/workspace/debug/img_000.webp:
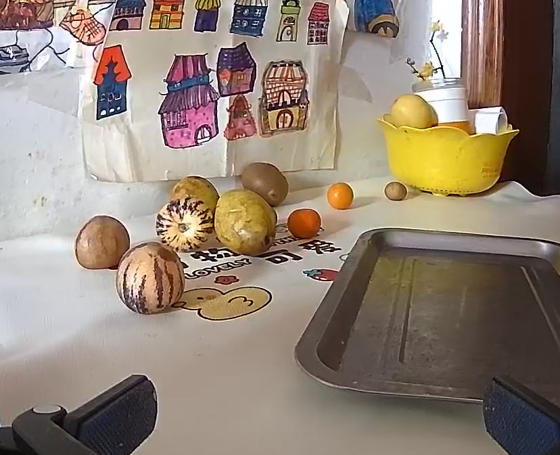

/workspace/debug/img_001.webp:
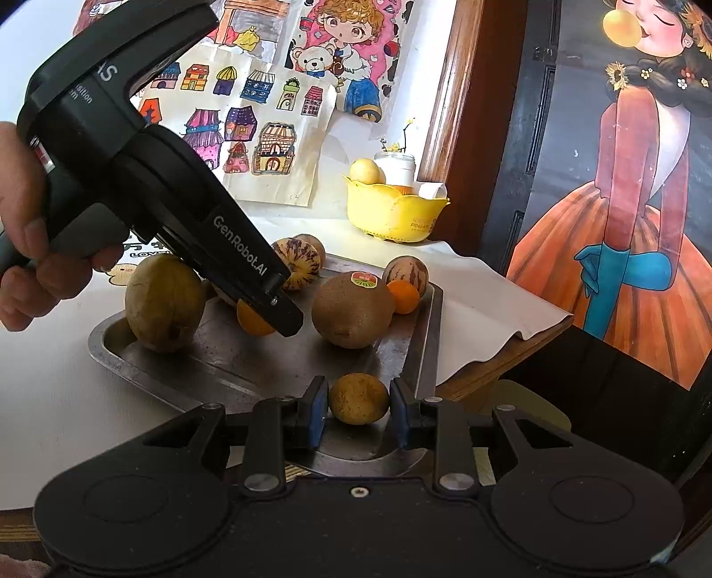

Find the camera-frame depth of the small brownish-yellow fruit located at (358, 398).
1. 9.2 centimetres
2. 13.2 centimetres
2

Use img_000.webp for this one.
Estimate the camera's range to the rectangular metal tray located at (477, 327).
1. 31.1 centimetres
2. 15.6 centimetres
1

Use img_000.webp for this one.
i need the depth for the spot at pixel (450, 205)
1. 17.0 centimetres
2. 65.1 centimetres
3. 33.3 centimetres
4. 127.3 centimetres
2

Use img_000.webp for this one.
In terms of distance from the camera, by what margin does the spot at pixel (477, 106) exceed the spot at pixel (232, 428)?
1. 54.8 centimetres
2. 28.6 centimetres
1

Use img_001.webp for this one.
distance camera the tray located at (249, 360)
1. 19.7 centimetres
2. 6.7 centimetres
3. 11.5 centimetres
1

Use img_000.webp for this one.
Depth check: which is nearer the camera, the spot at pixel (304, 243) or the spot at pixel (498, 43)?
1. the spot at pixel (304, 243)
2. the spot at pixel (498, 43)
1

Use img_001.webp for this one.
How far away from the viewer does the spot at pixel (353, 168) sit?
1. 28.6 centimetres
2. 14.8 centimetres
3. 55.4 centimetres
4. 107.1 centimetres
3

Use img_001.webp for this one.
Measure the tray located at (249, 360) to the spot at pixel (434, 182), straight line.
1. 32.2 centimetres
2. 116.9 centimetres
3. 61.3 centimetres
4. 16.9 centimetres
3

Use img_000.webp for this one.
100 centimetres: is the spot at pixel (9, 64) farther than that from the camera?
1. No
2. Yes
1

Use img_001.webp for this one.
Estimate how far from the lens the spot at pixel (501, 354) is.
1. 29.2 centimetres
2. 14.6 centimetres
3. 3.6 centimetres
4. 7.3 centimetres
1

